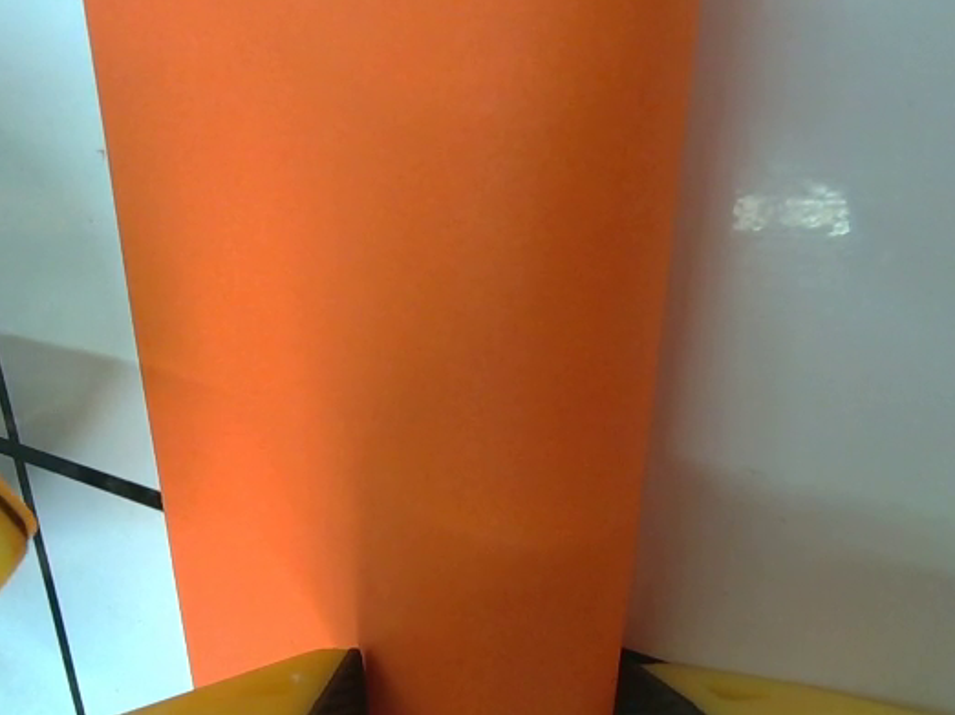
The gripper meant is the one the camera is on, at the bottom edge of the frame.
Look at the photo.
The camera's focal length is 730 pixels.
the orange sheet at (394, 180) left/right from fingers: left by 1.1cm
